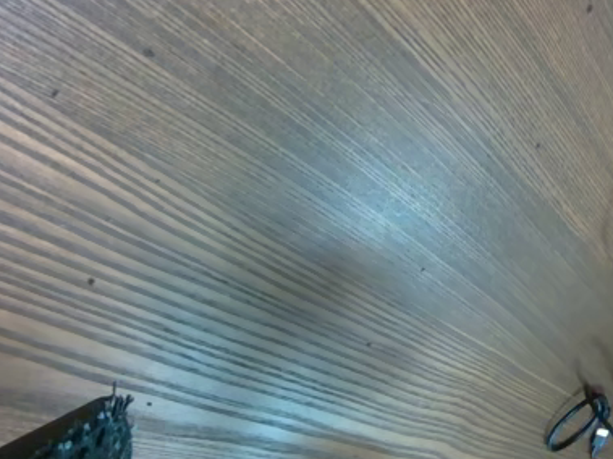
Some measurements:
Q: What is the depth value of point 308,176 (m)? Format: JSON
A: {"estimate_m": 0.288}
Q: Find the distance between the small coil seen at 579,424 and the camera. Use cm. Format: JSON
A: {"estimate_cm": 57.2}
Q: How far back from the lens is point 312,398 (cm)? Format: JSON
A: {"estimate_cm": 37.2}
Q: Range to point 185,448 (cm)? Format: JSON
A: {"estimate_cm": 34.7}
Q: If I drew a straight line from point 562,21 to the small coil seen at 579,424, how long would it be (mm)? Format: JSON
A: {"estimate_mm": 479}
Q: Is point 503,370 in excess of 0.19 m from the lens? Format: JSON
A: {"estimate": true}
